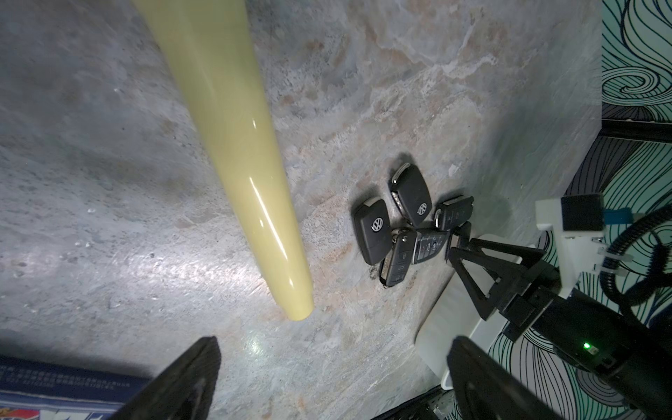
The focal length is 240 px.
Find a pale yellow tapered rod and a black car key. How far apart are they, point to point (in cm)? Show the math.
Pale yellow tapered rod: at (199, 29), depth ~ 8.6 cm
Black car key: at (409, 190), depth ~ 21.8 cm
Difference in the image plane ~ 12.8 cm
Depth difference = 21.8 - 8.6 = 13.2 cm
Total distance = sqrt(difference in the image plane**2 + depth difference**2) = sqrt(12.8**2 + 13.2**2) = 18.4 cm
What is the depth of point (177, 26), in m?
0.084
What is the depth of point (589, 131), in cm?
53.5
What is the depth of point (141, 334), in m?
0.144
